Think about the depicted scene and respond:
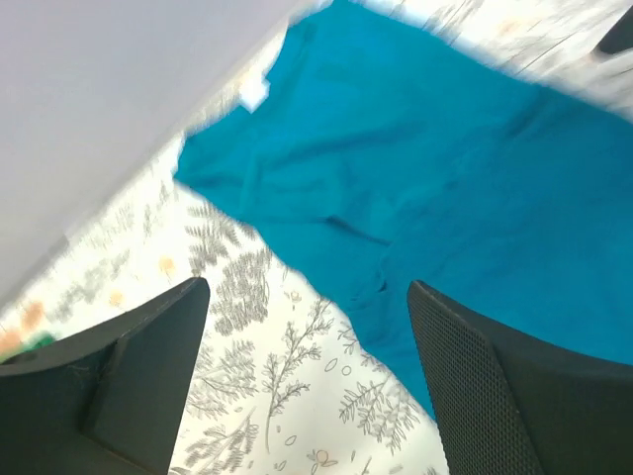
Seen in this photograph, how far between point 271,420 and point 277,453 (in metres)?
0.021

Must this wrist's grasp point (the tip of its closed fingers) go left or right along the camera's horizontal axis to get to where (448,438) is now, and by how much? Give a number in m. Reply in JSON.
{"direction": "right", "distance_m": 0.039}

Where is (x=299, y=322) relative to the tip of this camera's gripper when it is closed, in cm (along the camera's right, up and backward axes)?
(-0.6, -4.1, -13.3)

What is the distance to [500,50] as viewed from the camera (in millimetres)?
301

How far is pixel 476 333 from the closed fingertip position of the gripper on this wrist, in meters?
0.072

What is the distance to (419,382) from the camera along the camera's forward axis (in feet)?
0.774

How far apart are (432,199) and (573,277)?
0.096 m

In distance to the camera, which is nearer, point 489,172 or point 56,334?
point 489,172

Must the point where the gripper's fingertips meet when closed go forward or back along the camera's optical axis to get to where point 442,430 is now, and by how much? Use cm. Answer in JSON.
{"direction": "back", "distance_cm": 4.0}

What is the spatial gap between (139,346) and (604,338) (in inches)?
9.39

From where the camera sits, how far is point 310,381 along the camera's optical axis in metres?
0.265

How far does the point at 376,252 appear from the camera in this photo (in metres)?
0.273

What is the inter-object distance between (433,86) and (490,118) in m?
0.052

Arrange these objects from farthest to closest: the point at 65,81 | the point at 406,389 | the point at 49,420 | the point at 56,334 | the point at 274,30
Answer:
1. the point at 274,30
2. the point at 56,334
3. the point at 65,81
4. the point at 406,389
5. the point at 49,420

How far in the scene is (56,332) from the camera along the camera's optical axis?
1.183 ft

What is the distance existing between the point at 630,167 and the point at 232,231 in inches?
11.06

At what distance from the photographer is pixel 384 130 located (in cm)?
30.2

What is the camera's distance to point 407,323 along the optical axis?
0.822 feet

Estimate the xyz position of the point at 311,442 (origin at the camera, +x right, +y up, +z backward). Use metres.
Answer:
(0.002, -0.131, -0.251)

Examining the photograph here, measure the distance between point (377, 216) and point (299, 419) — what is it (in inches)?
5.85

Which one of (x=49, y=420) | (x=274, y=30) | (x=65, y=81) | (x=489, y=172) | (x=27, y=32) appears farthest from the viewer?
(x=274, y=30)

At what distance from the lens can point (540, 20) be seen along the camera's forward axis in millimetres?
298

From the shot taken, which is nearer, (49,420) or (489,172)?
(49,420)

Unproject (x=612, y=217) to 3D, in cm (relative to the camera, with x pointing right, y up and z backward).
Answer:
(18.2, 1.4, -23.0)

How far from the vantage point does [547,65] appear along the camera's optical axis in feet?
0.930

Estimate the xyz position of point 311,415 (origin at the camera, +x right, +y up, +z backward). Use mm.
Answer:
(2, -115, -256)
